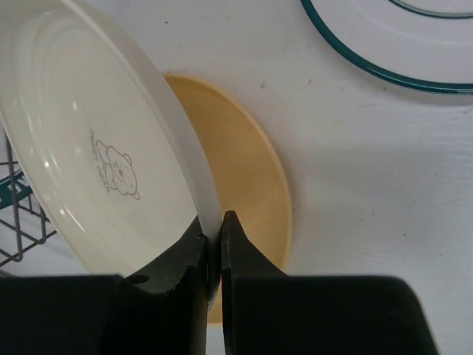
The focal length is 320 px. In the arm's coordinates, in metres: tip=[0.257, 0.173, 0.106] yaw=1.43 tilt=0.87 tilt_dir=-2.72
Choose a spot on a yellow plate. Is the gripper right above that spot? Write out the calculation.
Yellow plate: at (246, 167)
Going straight down, the gripper lands at: (283, 188)
Offset right in the image ~ -0.029 m
Offset up in the image ~ 0.013 m
Image right, in the arm's axes = (cos(yaw), sin(yaw)) = (cos(1.43), sin(1.43)) = (0.140, 0.990)
Image up, in the arm's axes = (-sin(yaw), cos(yaw)) = (-0.990, 0.140)
Move = offset right * image right + offset up * image up = -0.029 * (0.140, 0.990) + 0.013 * (-0.990, 0.140) = (-0.017, -0.027) m
New position = tip + move = (0.257, 0.173) + (-0.017, -0.027) = (0.240, 0.146) m
Distance to move = sqrt((-0.017)**2 + (-0.027)**2) = 0.032 m
Lined up (within 0.02 m)? 0.032 >= 0.02, so no
